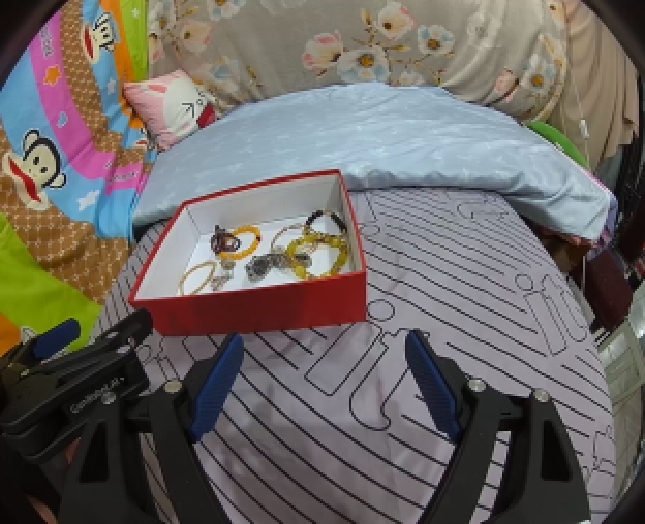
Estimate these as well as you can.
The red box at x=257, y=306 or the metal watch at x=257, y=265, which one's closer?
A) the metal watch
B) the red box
B

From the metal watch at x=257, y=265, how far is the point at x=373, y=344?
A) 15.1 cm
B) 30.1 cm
A

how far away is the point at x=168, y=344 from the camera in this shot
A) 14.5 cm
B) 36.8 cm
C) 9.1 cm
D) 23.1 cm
D

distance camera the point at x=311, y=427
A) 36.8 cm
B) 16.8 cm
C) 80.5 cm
B

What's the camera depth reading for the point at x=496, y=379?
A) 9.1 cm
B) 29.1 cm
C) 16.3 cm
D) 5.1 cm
C

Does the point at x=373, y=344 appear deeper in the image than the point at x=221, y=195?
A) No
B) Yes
A

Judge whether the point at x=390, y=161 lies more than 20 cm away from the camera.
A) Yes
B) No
A

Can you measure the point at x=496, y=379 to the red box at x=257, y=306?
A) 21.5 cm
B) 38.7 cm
A

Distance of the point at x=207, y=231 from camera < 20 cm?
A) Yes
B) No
B

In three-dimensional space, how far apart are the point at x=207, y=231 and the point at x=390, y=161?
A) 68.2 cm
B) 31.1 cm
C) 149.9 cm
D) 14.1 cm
B

